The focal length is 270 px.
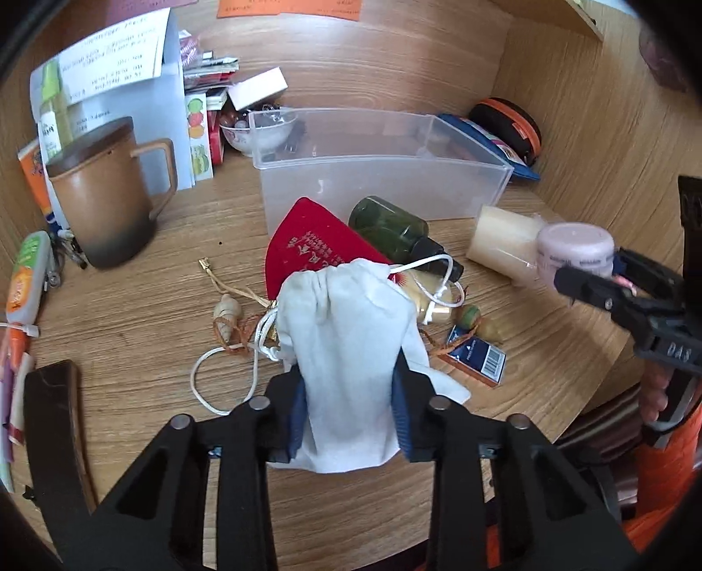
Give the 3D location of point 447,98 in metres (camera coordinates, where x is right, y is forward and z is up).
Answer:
(0.188, 0.409, 0.360)

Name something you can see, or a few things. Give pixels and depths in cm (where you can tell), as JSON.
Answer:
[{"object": "clear plastic bin", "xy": [382, 176]}, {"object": "dark green bottle", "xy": [395, 229], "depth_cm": 18.9}, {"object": "brown mug", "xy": [97, 198]}, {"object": "small blue box", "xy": [476, 358], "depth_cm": 16.1}, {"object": "drawstring pouch", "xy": [351, 352], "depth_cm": 9.6}, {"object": "red pouch", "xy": [307, 246], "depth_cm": 14.5}]

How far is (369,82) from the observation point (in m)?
0.355

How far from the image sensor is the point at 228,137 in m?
0.282

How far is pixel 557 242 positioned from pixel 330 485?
18.9cm

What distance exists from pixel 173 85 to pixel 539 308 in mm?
423

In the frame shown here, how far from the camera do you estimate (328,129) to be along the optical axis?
11.69 inches

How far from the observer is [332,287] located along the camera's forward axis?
0.335 ft

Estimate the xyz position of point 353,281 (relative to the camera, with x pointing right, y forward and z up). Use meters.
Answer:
(0.001, 0.105, 0.001)

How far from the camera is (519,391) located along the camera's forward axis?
0.155m

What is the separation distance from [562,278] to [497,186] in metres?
0.173

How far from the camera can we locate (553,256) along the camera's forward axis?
131mm

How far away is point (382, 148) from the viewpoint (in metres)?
0.345

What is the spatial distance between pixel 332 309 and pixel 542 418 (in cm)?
17.4

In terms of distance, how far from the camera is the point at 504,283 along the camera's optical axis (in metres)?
0.225

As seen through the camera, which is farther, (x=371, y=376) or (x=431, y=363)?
(x=431, y=363)

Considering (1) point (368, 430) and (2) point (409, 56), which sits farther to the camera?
(2) point (409, 56)
